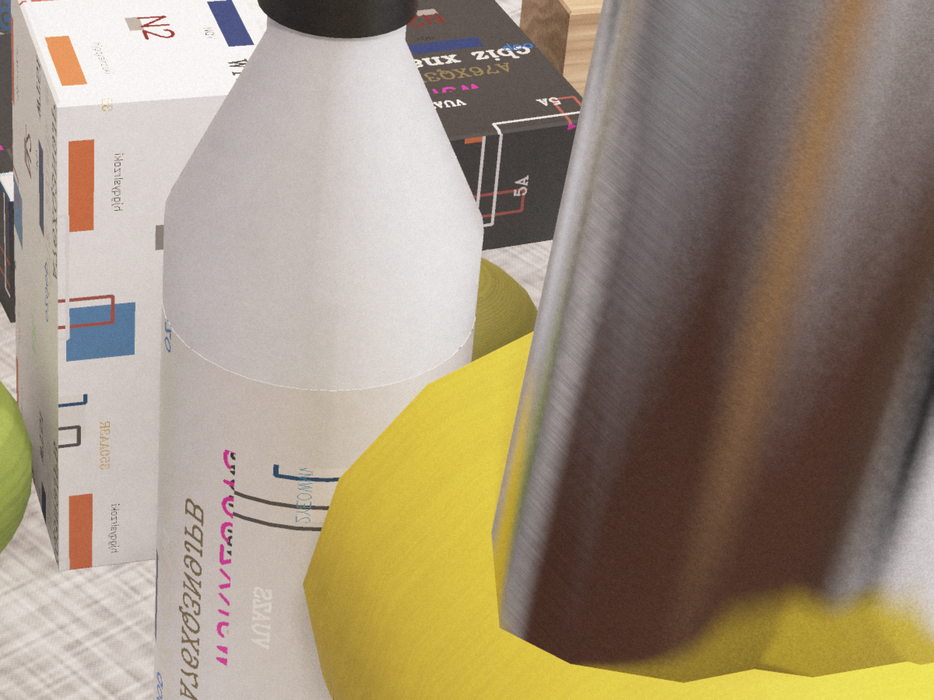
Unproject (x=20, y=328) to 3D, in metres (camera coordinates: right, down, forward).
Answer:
(-0.110, -0.005, 0.663)

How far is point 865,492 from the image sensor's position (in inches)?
14.45

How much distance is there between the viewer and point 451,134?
75.4 cm

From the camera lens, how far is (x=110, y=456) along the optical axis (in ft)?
2.057

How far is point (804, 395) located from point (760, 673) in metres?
0.047

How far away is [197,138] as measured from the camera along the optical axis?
23.06 inches

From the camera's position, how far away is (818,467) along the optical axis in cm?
36.6

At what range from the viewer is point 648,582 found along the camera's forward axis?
15.10 inches

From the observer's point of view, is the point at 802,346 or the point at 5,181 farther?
the point at 5,181

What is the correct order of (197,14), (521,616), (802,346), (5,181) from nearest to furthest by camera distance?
(802,346) < (521,616) < (197,14) < (5,181)

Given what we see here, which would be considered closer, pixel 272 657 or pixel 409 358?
pixel 409 358

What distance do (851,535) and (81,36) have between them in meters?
0.282

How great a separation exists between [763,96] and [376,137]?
162mm

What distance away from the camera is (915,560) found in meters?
0.378

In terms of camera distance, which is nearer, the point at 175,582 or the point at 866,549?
the point at 866,549

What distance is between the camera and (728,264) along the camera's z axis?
0.356 metres

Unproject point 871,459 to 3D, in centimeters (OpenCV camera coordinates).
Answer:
(5.5, 1.5, 36.4)

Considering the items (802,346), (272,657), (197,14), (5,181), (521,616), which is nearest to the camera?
(802,346)

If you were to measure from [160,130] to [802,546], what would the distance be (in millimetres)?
249

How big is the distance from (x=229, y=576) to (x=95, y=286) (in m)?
0.093

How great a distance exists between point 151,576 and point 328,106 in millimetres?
188

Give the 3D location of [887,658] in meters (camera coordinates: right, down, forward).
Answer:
(0.061, 0.045, 0.387)

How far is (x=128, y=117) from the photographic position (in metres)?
0.578
